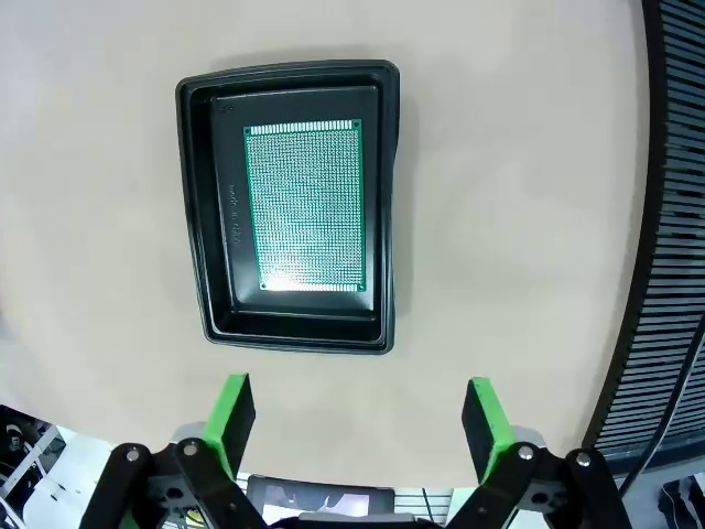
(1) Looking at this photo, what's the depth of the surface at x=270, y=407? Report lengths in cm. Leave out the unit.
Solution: 34.2
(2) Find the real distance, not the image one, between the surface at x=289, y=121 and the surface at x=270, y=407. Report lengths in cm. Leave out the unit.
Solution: 24.5
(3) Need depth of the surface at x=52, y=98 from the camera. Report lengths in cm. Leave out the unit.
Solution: 25.1
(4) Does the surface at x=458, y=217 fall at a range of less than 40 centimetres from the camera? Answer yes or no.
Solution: yes
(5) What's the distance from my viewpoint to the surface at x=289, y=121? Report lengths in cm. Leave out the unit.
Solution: 24.3
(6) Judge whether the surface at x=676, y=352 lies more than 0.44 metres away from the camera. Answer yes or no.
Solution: no
